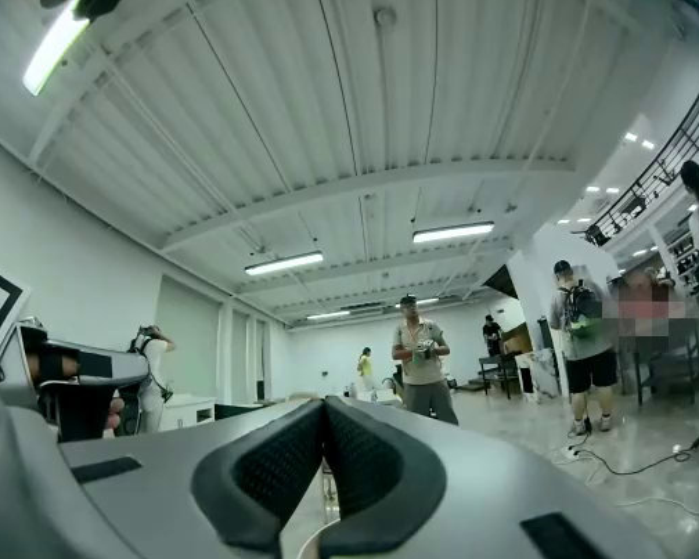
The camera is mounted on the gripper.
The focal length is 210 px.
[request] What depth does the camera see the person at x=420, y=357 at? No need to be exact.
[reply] Seen from the camera, the person at x=420, y=357 lies at a depth of 1.9 m.
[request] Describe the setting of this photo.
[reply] It is a large indoor room with white walls, a ribbed white ceiling and a shiny pale floor.
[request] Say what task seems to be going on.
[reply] The exact task isn't clear, but a gripper is being held up with its jaws together while people stand around the room.
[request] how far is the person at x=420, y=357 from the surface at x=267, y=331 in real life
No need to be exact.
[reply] A string stretched from the surface at x=267, y=331 to the person at x=420, y=357 would measure 4.2 m.
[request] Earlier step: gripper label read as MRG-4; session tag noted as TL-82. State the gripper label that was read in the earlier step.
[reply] The gripper label was read as MRG-4.
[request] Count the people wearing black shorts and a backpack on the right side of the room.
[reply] There is one.
